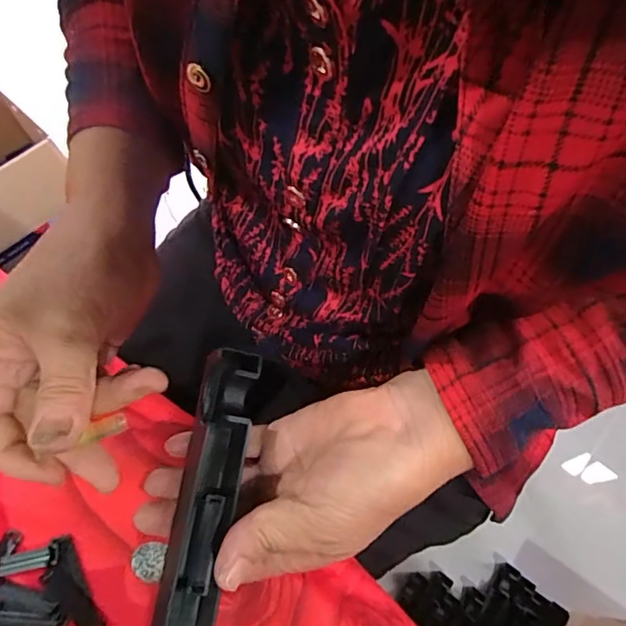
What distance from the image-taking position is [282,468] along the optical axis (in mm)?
277

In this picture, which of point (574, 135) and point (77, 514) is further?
point (77, 514)

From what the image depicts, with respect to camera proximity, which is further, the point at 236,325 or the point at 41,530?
the point at 236,325

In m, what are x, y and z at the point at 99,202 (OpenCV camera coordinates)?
(-0.108, -0.056, 0.258)

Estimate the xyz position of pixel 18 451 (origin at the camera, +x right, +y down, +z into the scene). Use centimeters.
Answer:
(-13.1, 6.2, 23.2)

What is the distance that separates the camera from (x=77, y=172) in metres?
0.27

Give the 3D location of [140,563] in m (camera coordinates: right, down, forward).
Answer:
(-0.089, 0.131, 0.269)

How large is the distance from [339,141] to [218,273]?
22.7 centimetres

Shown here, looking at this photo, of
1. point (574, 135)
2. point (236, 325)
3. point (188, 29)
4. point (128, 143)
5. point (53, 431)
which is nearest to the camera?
point (574, 135)

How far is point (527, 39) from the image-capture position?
13.2 centimetres

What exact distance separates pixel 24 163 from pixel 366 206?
92.7 cm

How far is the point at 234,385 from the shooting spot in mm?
288

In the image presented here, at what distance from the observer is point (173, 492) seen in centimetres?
27.1

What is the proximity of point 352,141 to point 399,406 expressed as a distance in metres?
0.13

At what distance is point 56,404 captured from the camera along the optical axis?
23.5 cm

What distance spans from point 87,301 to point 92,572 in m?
0.17

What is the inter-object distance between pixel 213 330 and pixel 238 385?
0.554ft

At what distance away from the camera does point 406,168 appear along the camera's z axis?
0.18 m

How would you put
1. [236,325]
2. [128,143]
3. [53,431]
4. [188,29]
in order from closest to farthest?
[188,29], [53,431], [128,143], [236,325]

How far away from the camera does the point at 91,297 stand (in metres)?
0.24

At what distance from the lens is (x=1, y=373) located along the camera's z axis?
235mm

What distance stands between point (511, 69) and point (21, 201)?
0.98 meters

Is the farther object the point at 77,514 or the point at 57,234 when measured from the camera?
the point at 77,514
